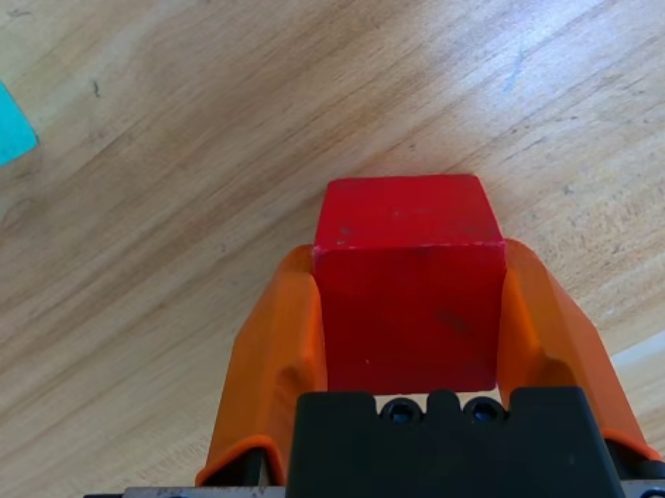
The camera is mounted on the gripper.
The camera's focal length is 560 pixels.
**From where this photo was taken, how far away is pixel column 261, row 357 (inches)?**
Approx. 4 in.

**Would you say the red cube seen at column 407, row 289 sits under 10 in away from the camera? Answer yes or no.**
Yes.

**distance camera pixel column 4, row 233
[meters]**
Approx. 0.17 m.

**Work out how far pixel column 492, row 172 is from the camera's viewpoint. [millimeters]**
Approx. 145 mm.

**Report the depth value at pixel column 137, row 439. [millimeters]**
Approx. 202 mm.

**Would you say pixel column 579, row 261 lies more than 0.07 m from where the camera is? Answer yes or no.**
Yes.

